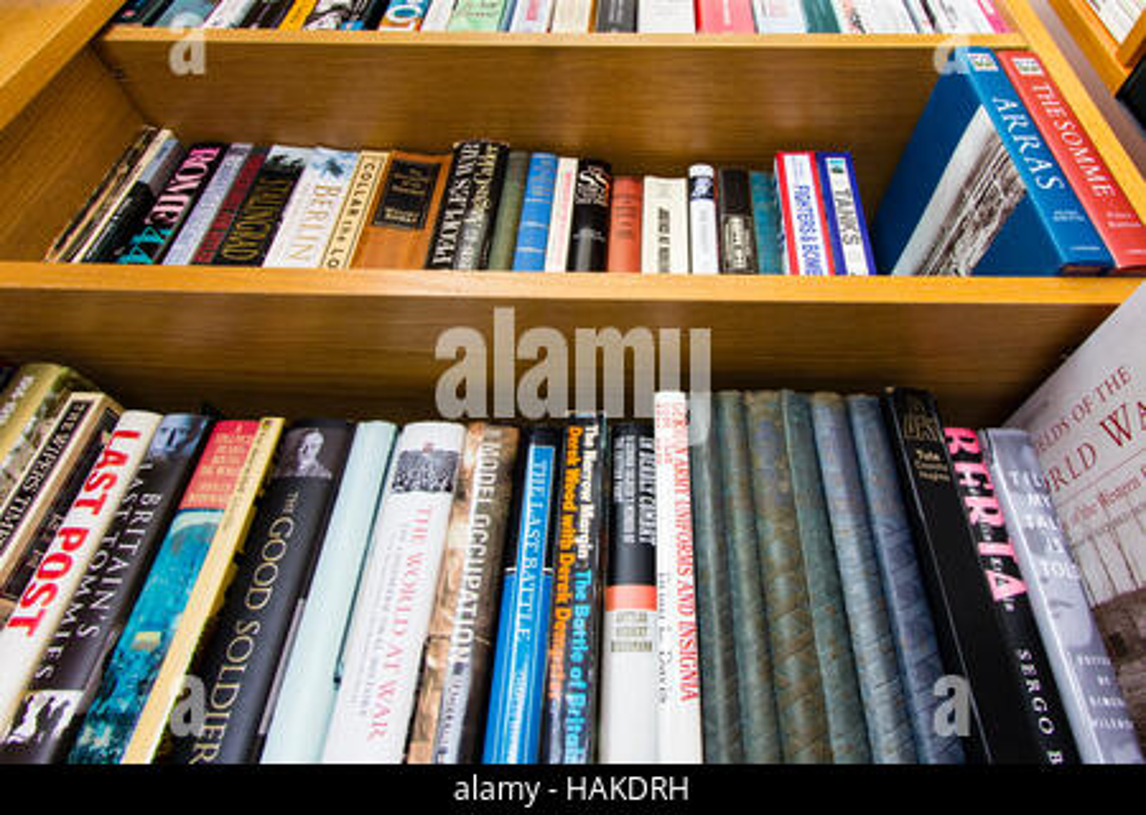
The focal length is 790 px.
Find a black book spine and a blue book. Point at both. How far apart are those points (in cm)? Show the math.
Black book spine: at (956, 592), depth: about 44.1 cm
Blue book: at (329, 607), depth: about 46.1 cm
Offset in the image plane: about 35.5 cm
Depth offset = 46.1 - 44.1 = 2.0 cm
Straight-line distance = sqrt(offset in the image plane^2 + depth offset^2) = sqrt(35.5^2 + 2.0^2) = 35.6 cm
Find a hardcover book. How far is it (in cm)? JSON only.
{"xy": [576, 597], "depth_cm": 45.7}
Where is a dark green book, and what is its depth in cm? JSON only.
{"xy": [823, 587], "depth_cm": 45.9}
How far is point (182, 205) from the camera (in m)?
0.625
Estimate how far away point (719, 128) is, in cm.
68.1
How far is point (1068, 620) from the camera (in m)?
0.450
